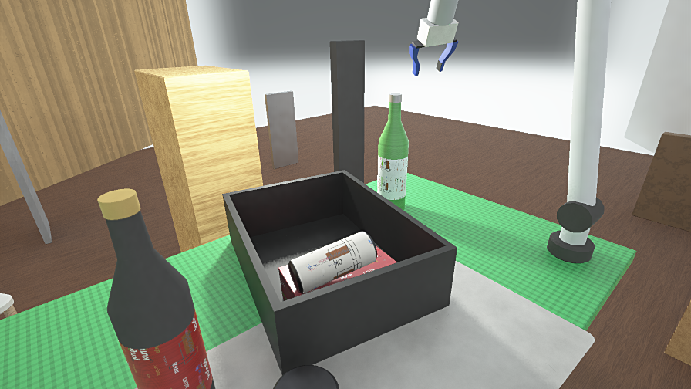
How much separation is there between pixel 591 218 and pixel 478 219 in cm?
25.9

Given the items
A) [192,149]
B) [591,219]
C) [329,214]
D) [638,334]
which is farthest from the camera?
[638,334]

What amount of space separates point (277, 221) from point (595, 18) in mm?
728

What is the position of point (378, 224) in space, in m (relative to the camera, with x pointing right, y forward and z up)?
(0.071, 0.746, -0.064)

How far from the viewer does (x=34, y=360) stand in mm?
510

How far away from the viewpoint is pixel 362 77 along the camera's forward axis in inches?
101.05

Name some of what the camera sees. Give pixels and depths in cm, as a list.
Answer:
- can (332, 262): 51.3 cm
- bottle (151, 305): 33.2 cm

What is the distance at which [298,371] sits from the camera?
0.45m

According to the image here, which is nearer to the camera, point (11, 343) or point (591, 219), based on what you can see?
point (11, 343)

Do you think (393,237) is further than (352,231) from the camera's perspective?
No

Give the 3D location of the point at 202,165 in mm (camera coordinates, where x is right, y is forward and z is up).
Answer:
(-593, 1428, 120)

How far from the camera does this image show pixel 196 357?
388 millimetres

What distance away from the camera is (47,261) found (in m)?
2.13

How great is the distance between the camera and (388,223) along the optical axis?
706 mm

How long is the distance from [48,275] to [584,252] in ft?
8.49

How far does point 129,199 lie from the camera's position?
1.016 feet

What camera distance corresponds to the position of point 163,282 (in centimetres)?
34.2

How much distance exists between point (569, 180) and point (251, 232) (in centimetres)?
68.4
